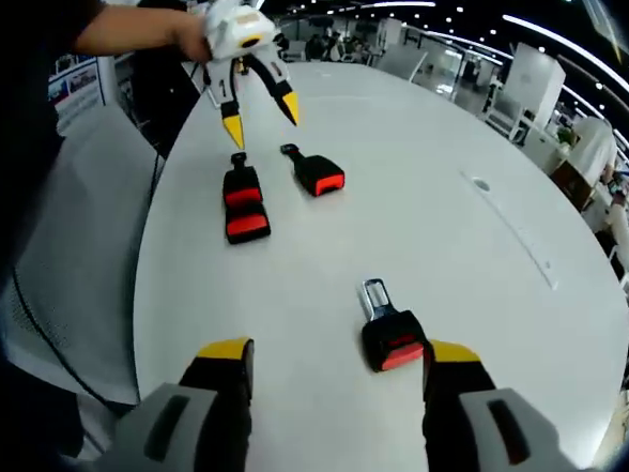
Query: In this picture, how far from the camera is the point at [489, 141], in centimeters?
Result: About 57.0 cm.
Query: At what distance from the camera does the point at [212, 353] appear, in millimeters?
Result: About 85 mm.
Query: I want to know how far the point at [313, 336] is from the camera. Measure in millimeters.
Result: About 192 mm.
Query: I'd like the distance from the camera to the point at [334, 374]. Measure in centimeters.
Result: About 16.9 cm.
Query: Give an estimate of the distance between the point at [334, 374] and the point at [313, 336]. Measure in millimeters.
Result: About 40 mm.
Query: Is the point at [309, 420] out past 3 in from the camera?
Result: Yes.
